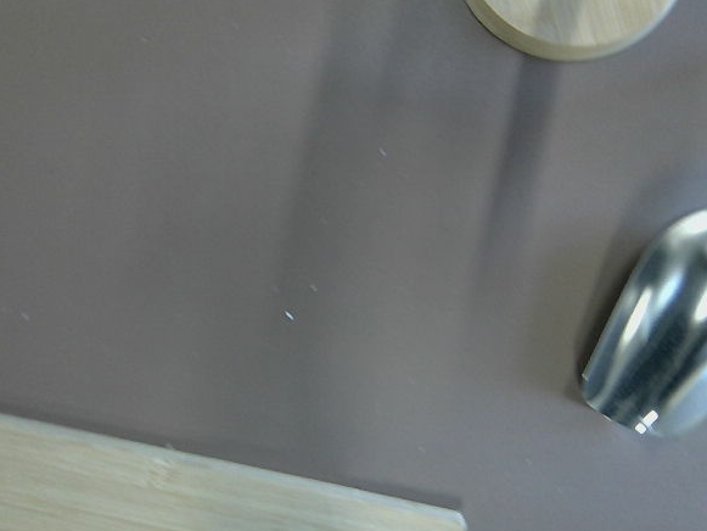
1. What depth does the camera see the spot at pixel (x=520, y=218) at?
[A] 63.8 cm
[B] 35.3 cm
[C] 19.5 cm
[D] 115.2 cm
[B] 35.3 cm
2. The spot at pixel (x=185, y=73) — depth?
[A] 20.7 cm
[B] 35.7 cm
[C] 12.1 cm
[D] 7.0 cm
[B] 35.7 cm
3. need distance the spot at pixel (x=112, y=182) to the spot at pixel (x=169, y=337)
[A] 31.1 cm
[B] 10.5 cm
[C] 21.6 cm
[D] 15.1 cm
[B] 10.5 cm
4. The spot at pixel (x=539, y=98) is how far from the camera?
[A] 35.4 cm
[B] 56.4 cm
[A] 35.4 cm
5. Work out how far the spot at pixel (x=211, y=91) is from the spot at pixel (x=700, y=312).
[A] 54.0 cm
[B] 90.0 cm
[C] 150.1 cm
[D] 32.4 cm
[D] 32.4 cm
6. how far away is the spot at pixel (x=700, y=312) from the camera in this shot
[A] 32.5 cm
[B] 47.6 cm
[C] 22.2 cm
[A] 32.5 cm
